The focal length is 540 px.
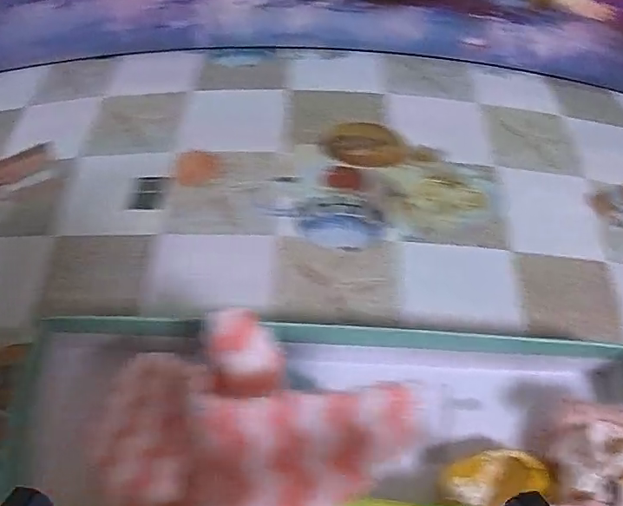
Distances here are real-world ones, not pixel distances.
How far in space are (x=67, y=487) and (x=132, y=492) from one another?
6.7cm

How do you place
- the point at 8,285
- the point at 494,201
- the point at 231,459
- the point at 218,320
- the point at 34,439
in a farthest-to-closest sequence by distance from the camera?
the point at 494,201
the point at 8,285
the point at 34,439
the point at 218,320
the point at 231,459

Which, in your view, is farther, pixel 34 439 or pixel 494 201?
pixel 494 201

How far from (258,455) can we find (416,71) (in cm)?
31.2

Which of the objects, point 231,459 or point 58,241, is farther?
point 58,241

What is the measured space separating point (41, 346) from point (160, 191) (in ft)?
0.39

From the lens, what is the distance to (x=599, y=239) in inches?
11.59

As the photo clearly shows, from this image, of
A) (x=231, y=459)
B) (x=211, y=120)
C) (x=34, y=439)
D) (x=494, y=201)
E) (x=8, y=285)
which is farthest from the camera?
(x=211, y=120)

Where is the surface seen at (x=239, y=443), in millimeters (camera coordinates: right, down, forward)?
(-20, 53, 142)

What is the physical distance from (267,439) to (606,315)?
0.717 feet

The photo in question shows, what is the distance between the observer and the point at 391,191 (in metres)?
0.31

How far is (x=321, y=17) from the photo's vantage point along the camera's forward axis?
1.197 feet

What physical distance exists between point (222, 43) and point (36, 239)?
0.20m

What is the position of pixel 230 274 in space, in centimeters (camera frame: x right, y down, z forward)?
(-4.2, 1.1, 27.3)

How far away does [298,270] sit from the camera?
0.904 ft

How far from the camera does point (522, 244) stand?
29.0 cm

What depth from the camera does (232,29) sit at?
0.37 m

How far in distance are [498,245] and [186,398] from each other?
0.643ft

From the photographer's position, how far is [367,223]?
29.3cm

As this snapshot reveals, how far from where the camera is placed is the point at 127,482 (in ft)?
0.55

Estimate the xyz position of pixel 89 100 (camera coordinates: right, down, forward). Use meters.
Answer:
(-0.158, -0.116, 0.354)

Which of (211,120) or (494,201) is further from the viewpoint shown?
(211,120)

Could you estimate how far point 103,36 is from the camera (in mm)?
370
